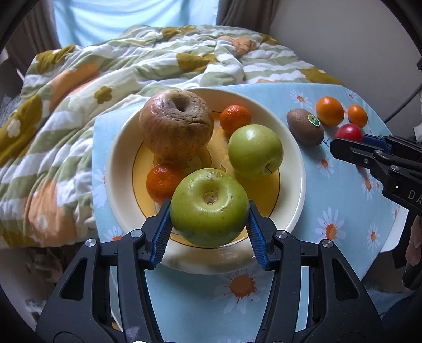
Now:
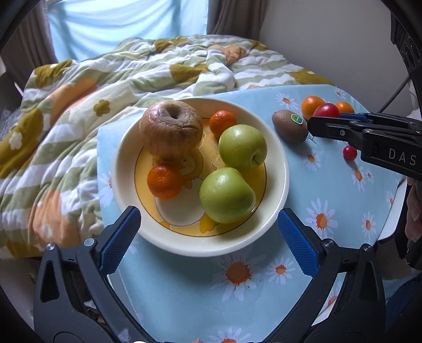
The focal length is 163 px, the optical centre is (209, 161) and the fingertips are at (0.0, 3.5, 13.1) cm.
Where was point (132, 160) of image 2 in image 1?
[130, 156]
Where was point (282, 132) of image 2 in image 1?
[297, 132]
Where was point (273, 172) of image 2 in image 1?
[288, 179]
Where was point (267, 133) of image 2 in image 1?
[283, 134]
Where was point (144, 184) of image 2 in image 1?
[143, 186]
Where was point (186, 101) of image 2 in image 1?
[195, 91]
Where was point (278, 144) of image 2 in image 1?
[295, 148]
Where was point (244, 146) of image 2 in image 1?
[256, 154]
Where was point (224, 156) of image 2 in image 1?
[234, 160]
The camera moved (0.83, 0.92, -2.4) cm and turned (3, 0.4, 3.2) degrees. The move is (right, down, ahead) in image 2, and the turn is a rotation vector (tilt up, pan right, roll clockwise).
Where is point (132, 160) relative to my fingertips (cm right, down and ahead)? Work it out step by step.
In image 1: (130, 156)
Lens distortion: small
Corrected for the turn = (130, 156) rotated by (-3, -0.4, -3.2) degrees = (129, 169)
Shift in y = 169 - 160 = 9 px, too small to triangulate
Depth by eye ~ 18.3 cm
Right of the camera ~ -9.4 cm
Down from the camera ~ -0.1 cm
Offset = (right, down, depth) - fingertips = (-9.4, -0.1, 18.3) - (0.0, 3.5, 13.1) = (-9.4, -3.6, 5.2) cm
Between the fingers? no
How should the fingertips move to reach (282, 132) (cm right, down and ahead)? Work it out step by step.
In image 1: (297, 132)
Lens distortion: too large to triangulate
Depth by eye ~ 22.9 cm
Right of the camera ~ 11.1 cm
Down from the camera ~ -4.5 cm
Offset = (right, down, depth) - fingertips = (11.1, -4.5, 22.9) - (0.0, 3.5, 13.1) = (11.1, -8.0, 9.8) cm
Between the fingers? no
